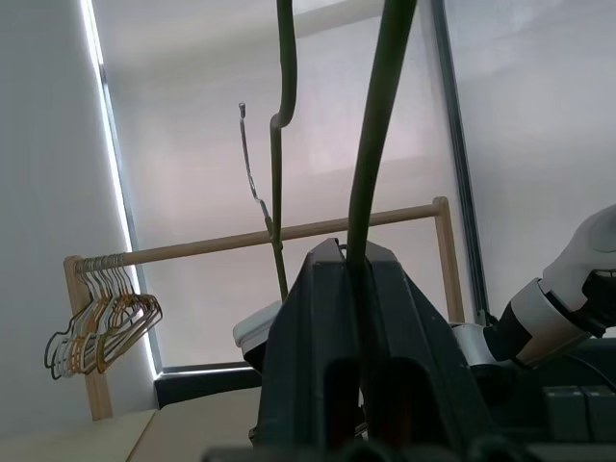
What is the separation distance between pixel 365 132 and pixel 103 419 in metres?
0.894

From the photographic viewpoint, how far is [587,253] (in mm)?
296

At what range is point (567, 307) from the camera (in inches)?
12.21

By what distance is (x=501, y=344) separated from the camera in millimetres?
357

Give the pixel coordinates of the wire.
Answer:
(371, 143)

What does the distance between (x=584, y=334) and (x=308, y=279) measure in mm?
342

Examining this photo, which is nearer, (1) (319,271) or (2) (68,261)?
(1) (319,271)

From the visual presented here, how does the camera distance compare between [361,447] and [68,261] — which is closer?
[361,447]

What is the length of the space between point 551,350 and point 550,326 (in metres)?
0.028

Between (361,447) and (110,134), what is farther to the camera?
(110,134)

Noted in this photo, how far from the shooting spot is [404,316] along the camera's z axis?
0.221 ft

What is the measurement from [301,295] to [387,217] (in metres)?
0.738

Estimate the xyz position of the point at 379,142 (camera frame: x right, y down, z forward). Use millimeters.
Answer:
(12, -15, 65)

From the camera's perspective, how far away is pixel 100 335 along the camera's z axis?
67.4 centimetres

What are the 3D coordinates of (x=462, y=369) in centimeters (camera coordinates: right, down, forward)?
(2.7, 2.4, 6.5)

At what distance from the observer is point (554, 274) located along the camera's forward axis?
322 mm

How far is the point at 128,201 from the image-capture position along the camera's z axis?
1.510m

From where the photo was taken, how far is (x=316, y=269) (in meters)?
0.075
